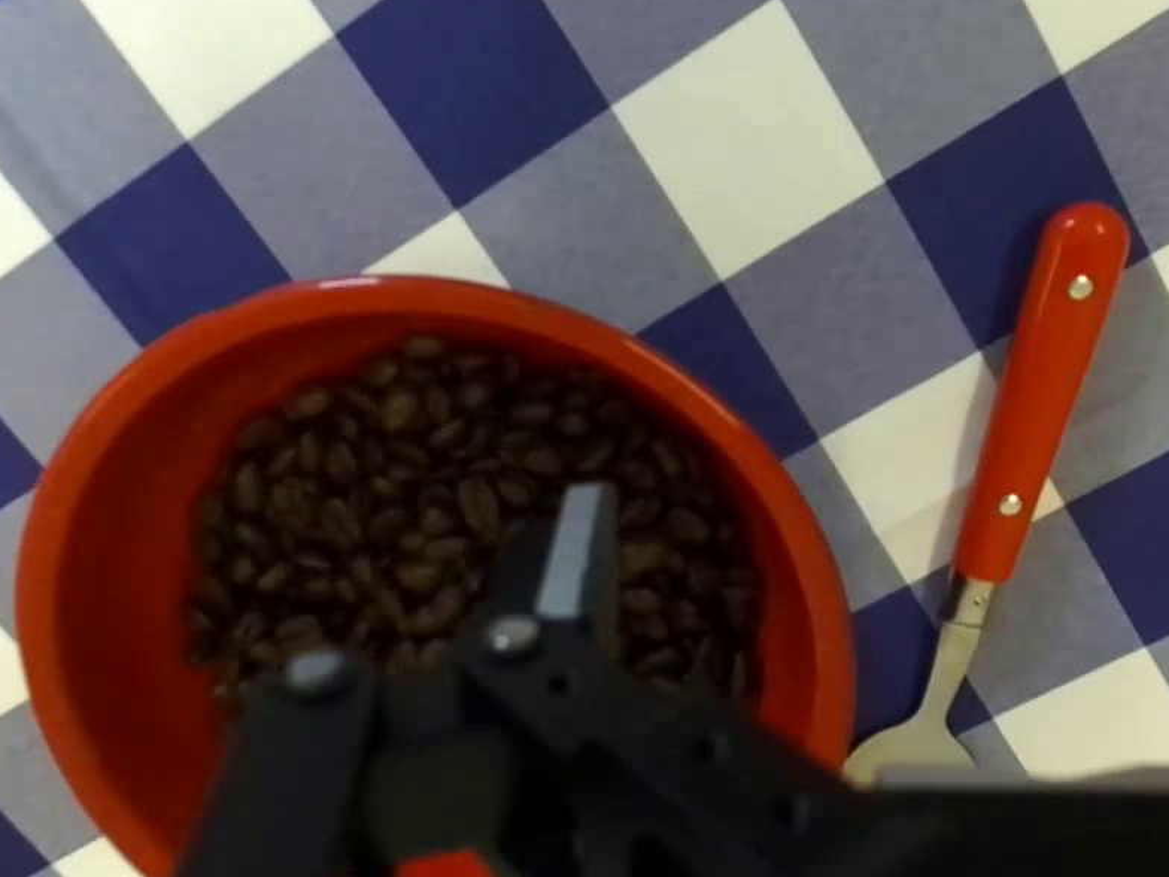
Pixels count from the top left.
Operator: In the real world, how wide is the red handle located at (1084, 240) in millimetres? A rough figure will do.
Robot: The red handle located at (1084, 240) is approximately 16 mm in width.
Operator: Could you estimate how far the red bowl located at (124, 710) is from the camera in millimetres? A rough figure will do.
Robot: The depth of the red bowl located at (124, 710) is 237 mm.
Operator: Before I go further, how long is the red handle located at (1084, 240) in millimetres? A rough figure will do.
Robot: Measured end to end, the red handle located at (1084, 240) is approximately 89 mm.
